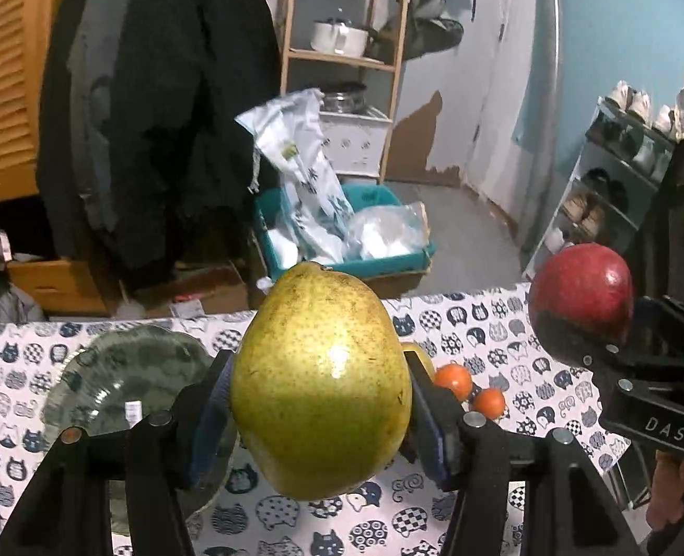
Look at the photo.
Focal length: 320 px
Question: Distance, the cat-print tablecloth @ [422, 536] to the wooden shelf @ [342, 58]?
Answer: Around 0.902 m

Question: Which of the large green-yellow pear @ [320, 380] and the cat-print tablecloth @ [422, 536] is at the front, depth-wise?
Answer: The large green-yellow pear

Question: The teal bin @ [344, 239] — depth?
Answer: Around 0.659 m

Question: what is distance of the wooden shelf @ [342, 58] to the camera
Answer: Around 0.649 m

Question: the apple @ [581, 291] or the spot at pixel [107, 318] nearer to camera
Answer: The apple @ [581, 291]

